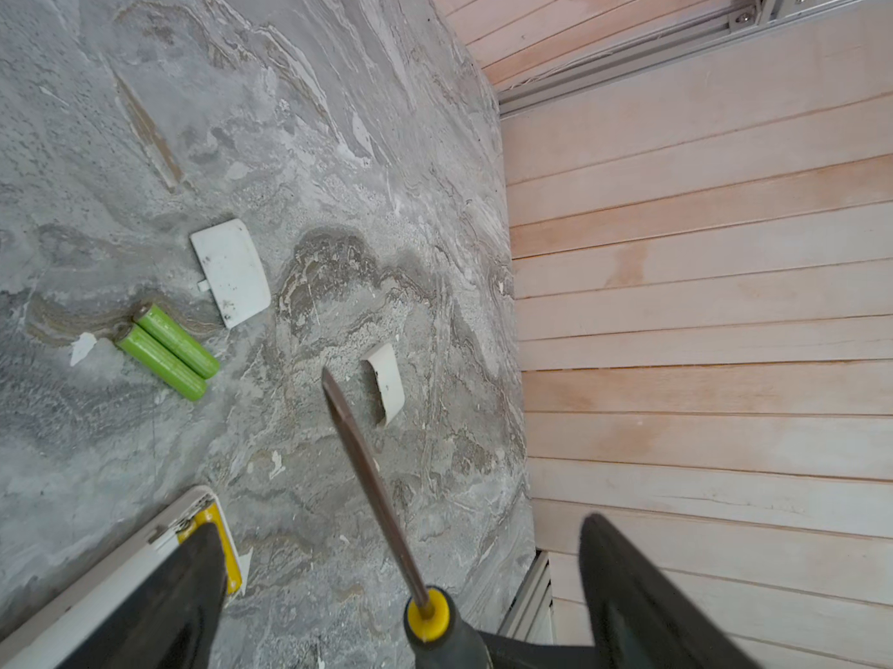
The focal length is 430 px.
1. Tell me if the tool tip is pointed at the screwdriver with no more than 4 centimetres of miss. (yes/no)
No.
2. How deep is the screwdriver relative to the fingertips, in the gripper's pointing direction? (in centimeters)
Roughly 1.4 centimetres.
